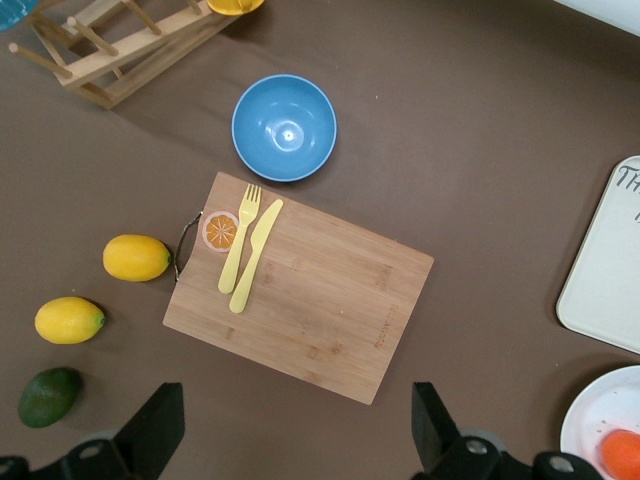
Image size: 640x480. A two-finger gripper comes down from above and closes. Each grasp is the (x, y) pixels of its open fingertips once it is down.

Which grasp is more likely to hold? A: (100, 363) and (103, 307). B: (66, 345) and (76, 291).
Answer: B

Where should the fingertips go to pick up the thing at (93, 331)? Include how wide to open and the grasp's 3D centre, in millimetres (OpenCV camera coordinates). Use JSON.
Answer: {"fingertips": [[72, 346], [74, 290]], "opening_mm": 82, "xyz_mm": [-356, 106, 549]}

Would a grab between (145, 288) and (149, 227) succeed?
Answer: Yes

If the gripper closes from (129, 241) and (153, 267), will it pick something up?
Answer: No

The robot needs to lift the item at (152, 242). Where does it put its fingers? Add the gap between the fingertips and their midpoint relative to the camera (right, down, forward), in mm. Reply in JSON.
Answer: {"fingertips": [[140, 227], [140, 285]], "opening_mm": 82, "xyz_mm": [-256, 18, 540]}

